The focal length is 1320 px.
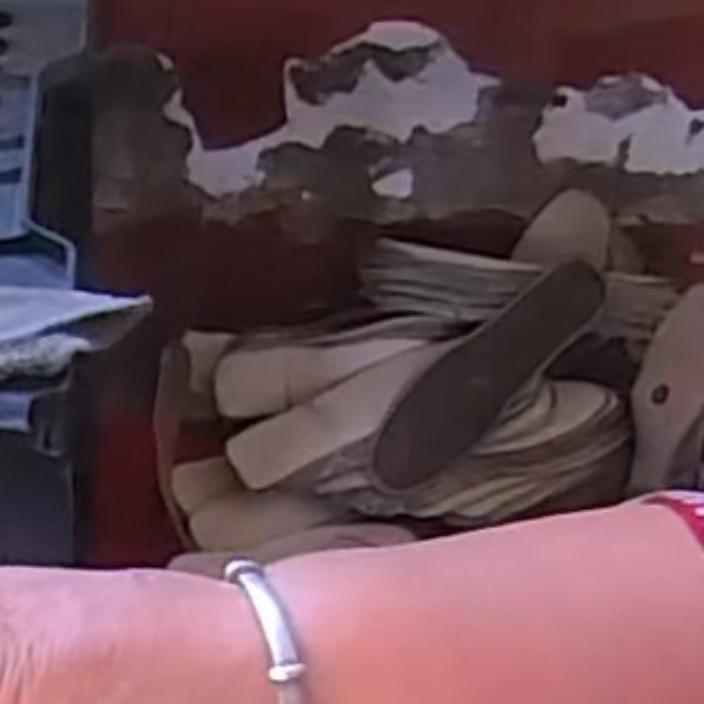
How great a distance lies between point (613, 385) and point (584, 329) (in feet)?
0.20

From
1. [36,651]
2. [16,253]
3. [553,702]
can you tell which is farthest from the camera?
[16,253]

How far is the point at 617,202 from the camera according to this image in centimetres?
107.9

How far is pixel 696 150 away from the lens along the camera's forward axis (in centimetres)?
105.3

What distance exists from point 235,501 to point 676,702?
0.69m

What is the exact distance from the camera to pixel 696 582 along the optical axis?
13.43 inches

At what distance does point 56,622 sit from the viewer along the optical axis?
29.2cm

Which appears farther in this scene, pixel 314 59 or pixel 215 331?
pixel 215 331

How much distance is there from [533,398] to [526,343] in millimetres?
49

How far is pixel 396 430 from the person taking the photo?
98.2 centimetres

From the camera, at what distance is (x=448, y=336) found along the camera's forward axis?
102.5 cm

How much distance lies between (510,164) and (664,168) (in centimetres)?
13.2

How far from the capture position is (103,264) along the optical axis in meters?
0.99

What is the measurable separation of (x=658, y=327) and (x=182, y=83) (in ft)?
1.32

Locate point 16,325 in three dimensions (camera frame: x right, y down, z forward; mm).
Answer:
(-118, -9, 458)

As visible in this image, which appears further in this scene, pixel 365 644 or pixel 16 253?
pixel 16 253

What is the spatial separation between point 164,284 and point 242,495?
173 mm

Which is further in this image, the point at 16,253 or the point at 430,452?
the point at 430,452

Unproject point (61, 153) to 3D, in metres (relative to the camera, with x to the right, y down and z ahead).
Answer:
(-0.167, -0.115, 0.750)

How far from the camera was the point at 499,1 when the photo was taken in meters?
0.90

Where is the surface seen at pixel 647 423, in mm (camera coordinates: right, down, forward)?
(220, 53, 1017)

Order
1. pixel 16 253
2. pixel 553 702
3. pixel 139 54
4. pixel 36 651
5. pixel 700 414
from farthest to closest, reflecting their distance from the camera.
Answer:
pixel 700 414 → pixel 139 54 → pixel 16 253 → pixel 553 702 → pixel 36 651

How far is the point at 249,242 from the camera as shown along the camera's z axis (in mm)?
1016
